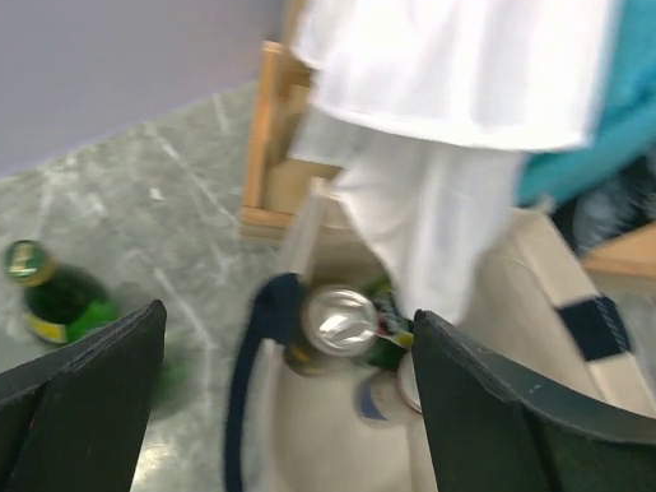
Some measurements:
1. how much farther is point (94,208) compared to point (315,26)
The depth of point (94,208) exceeds that of point (315,26) by 0.222 m.
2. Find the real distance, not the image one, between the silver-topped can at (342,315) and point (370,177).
From the silver-topped can at (342,315) to point (370,177) it is 0.125 m.
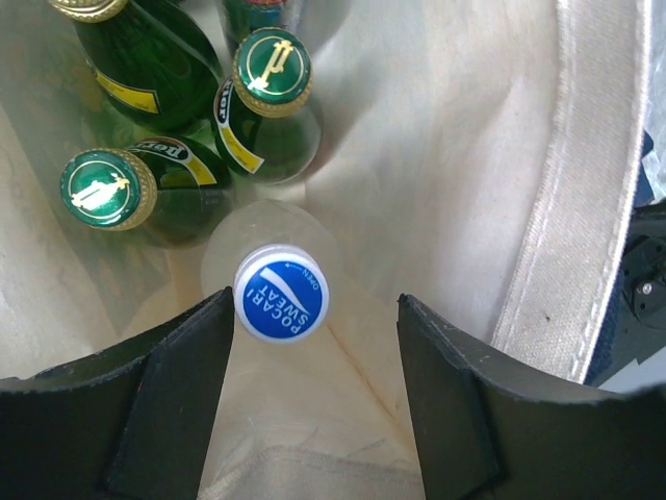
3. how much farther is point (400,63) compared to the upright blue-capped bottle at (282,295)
The depth of point (400,63) exceeds that of the upright blue-capped bottle at (282,295) by 0.078 m.
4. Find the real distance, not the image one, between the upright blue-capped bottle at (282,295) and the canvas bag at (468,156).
From the upright blue-capped bottle at (282,295) to the canvas bag at (468,156) it is 0.087 m.
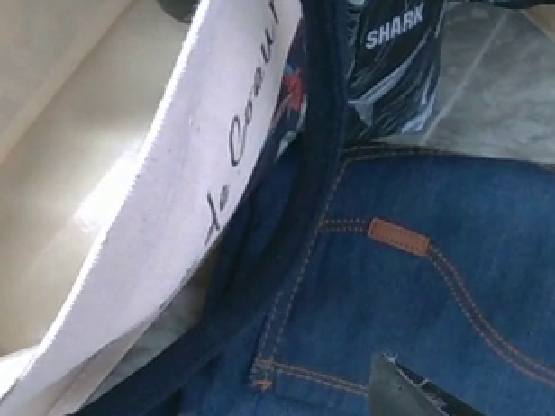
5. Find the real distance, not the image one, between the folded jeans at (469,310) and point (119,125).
From the folded jeans at (469,310) to point (119,125) it is 0.216 m.
